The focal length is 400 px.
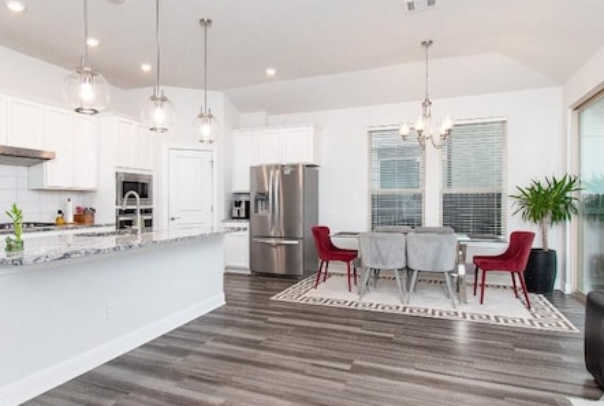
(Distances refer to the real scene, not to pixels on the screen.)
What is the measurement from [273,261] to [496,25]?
4152 mm

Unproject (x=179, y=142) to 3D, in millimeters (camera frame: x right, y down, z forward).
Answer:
(-1986, -971, 6161)

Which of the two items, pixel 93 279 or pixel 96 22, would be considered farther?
pixel 96 22

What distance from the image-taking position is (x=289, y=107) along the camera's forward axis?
6.86 meters

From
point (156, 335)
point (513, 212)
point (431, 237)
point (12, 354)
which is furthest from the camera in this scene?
point (513, 212)

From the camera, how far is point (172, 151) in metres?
6.12

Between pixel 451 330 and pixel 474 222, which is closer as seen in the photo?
pixel 451 330

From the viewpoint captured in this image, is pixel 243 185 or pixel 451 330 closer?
pixel 451 330

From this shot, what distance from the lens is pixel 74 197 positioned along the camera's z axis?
5245mm

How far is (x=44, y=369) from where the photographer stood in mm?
2446

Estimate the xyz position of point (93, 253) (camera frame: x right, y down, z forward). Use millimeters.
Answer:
(-1338, 322, 2414)

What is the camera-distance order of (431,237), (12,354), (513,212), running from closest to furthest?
1. (12,354)
2. (431,237)
3. (513,212)

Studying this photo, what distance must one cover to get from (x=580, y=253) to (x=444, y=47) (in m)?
3.15

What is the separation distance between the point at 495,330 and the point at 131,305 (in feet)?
10.8

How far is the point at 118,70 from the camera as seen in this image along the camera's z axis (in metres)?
5.25

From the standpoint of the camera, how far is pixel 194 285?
4.04m

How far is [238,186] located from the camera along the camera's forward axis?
6834 mm

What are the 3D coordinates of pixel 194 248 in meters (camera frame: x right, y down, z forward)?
(-1.13, 0.47, 4.05)

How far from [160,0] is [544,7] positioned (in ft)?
11.4

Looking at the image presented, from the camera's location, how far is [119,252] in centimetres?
287

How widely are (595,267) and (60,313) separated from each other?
18.2ft

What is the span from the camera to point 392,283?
579cm

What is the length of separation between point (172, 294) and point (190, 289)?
278 millimetres
